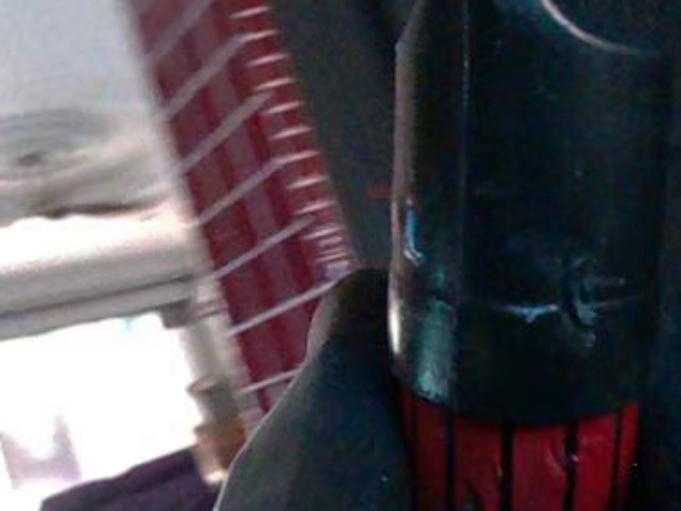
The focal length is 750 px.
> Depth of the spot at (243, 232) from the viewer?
Close to 24 in.
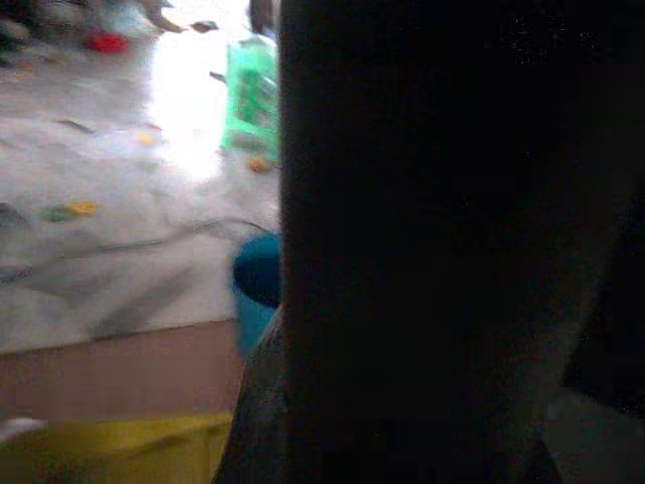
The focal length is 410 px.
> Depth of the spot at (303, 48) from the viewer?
Close to 2 in.
